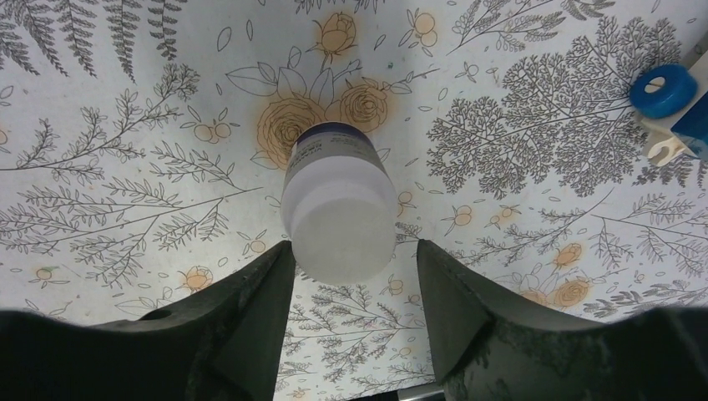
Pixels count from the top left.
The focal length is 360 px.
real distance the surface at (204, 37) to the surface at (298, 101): 5 centimeters
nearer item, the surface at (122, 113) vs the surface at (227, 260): The surface at (122, 113)
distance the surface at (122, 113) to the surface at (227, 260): 10 centimeters
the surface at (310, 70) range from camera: 19 centimeters
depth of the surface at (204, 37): 17 centimeters
